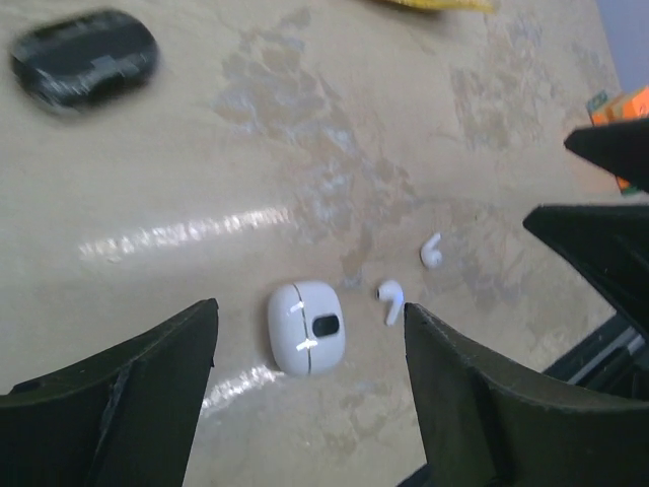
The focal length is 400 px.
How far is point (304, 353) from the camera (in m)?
0.219
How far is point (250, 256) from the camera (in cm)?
23.6
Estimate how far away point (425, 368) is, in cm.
11.4
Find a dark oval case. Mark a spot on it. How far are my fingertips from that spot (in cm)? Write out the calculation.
Where the fingertips would meet: pixel (309, 312), depth ≈ 14.8 cm
Dark oval case: pixel (85, 58), depth ≈ 18.2 cm
Ahead = object depth - fingertip depth = 18.2 - 14.8 = 3.4 cm
Right of the fingertips ≈ -10.6 cm
Down from the fingertips ≈ -11.2 cm
Distance = √(ahead² + right² + down²) = √(3.4² + (-10.6)² + (-11.2)²) = 15.8 cm
